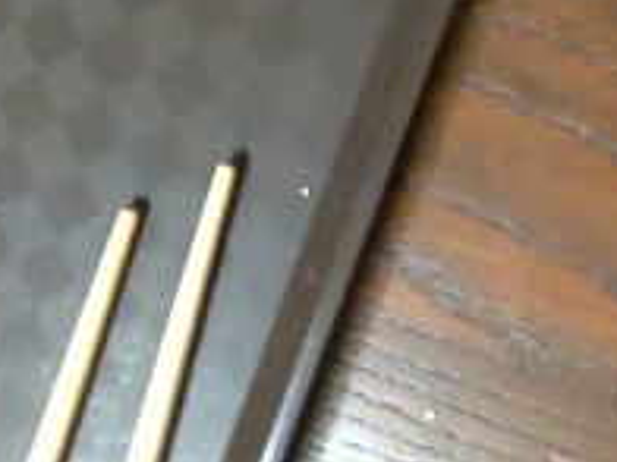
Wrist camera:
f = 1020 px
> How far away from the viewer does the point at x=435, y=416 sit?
22.2 cm.
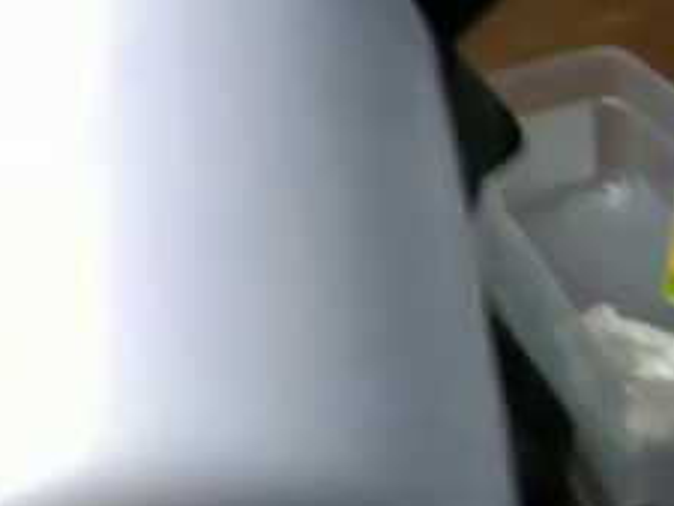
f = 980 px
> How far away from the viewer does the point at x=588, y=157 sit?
68.6 cm.
